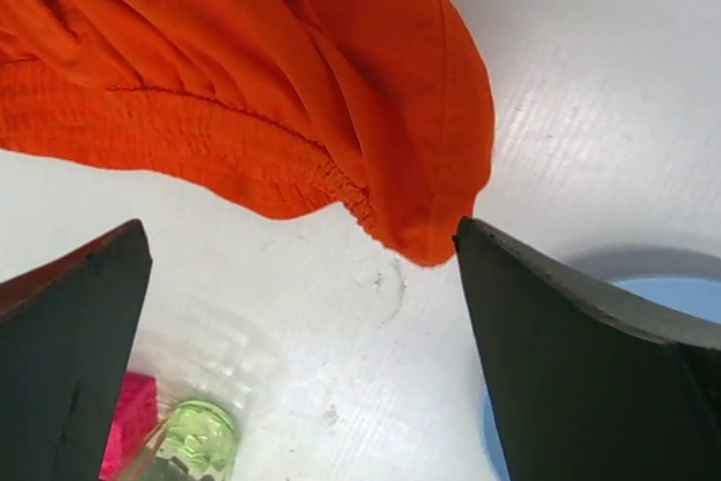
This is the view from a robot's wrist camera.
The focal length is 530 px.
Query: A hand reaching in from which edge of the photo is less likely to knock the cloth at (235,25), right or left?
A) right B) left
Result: A)
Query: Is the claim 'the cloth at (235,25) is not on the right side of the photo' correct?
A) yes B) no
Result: A)
